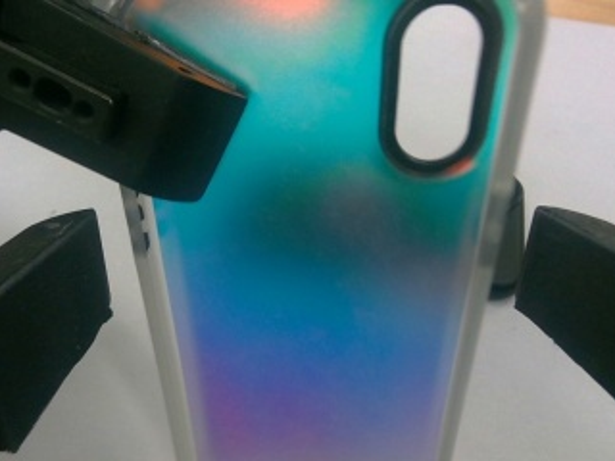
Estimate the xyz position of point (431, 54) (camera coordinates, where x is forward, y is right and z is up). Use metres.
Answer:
(0.341, 0.099, 0.141)

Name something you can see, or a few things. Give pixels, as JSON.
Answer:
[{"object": "case", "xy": [327, 289]}]

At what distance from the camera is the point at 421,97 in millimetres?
310

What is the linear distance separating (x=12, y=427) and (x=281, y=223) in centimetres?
6.1

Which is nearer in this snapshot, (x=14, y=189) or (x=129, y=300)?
(x=129, y=300)

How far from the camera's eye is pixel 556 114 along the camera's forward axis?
0.277m

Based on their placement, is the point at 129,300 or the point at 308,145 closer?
the point at 308,145

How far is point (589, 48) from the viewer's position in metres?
0.313

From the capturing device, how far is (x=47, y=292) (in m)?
0.067

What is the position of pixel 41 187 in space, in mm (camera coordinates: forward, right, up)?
(316, -211, 34)

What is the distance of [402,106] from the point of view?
307mm

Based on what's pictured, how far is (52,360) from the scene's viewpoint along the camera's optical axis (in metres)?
0.068

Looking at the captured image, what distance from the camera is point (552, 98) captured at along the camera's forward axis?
0.942 ft

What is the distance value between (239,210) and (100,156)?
3.3 centimetres

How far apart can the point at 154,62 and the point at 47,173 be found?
1.063 feet

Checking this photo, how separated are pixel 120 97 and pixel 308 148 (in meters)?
0.039

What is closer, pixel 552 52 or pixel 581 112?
pixel 581 112

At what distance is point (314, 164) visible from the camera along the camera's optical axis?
0.090 m
